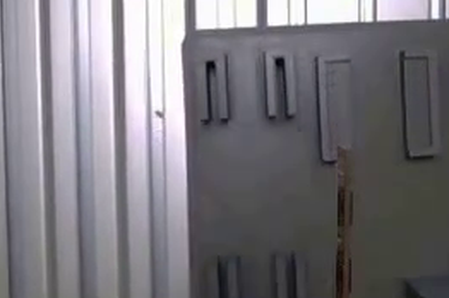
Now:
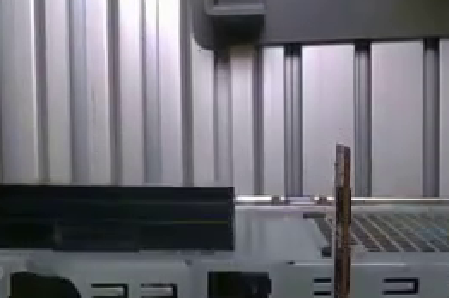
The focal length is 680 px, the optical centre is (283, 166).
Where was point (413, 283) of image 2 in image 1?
out of view
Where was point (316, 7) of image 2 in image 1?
out of view
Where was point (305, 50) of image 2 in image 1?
out of view
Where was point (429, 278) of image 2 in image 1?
out of view
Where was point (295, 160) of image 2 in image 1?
out of view
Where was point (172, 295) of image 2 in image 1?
out of view
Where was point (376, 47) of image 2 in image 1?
out of view
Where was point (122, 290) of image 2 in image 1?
out of view
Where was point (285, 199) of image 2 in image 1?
out of view
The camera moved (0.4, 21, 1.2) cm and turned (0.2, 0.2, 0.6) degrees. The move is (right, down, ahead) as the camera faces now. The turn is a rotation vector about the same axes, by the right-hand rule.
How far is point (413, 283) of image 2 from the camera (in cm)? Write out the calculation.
In image 1: out of view, so can't triangulate
Depth by eye ~ 21.4 cm
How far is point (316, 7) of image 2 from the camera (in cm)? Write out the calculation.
In image 1: out of view, so can't triangulate
Depth by eye ~ 37.0 cm
